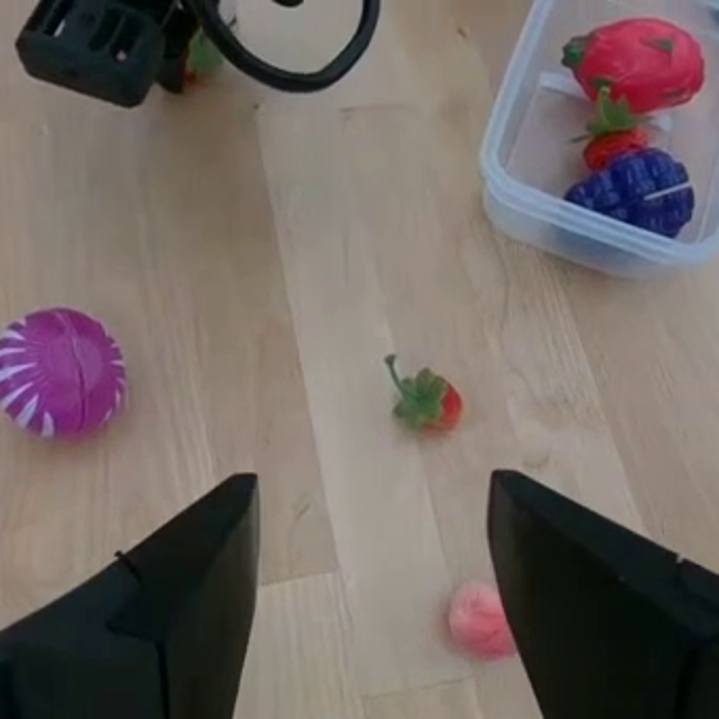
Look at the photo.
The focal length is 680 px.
Sweeping across the picture rightward, which of the magenta-striped ball or the red fruit located at (633, 60) gets touched last?
A: the red fruit B: the magenta-striped ball
Answer: A: the red fruit
Should a gripper that must stay clear of the magenta-striped ball avoid moving left from the small strawberry located at (426, 407), as seen by the camera?
A: no B: yes
Answer: B: yes
Of the red fruit located at (633, 60) and the small strawberry located at (426, 407), how many sit further right in the photo than the small strawberry located at (426, 407): one or none?
A: none B: one
Answer: B: one
